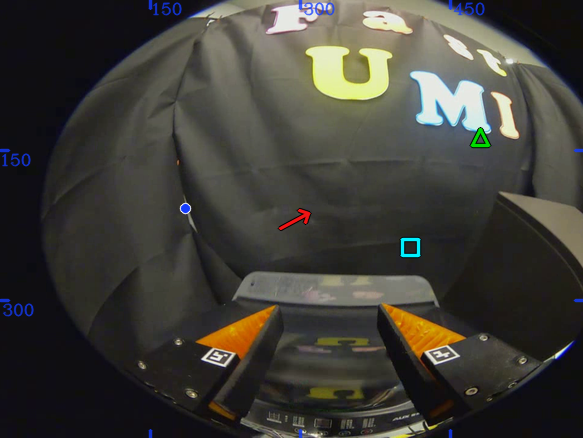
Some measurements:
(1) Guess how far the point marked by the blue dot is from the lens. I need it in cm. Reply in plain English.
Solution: The image puts the point marked by the blue dot at a depth of 61.2 cm.
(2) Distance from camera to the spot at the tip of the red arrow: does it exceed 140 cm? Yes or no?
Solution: No
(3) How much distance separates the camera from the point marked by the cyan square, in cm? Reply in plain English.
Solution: From the viewpoint of this photo, the point marked by the cyan square is 75.1 cm away.
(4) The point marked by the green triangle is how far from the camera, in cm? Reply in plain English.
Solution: In this image, the depth of the point marked by the green triangle is roughly 47.5 cm.
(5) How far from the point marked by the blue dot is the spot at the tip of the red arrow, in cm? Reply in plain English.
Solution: A straight line from the spot at the tip of the red arrow to the point marked by the blue dot would be 45.0 cm long.
